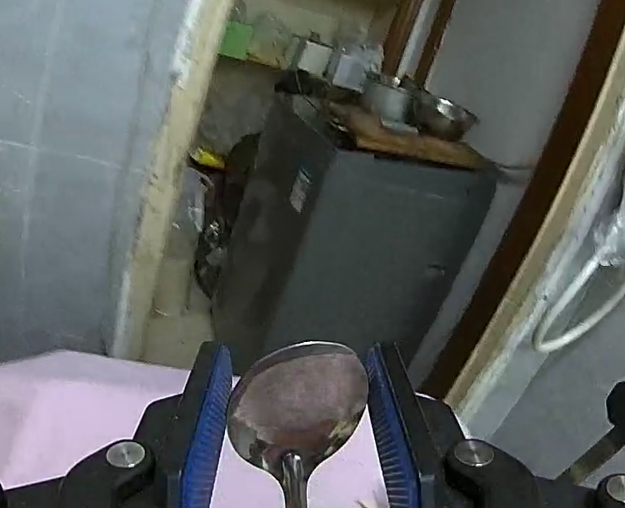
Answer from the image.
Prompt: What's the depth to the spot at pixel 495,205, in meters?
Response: 1.314 meters.

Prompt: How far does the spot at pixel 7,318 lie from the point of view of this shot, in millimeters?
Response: 699 millimeters.

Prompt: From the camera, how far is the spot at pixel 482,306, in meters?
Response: 1.066 meters.

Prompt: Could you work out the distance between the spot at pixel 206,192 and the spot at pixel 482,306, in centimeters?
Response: 102.1 centimeters.

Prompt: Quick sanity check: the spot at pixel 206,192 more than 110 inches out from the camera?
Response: No.

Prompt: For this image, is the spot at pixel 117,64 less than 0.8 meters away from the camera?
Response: Yes.

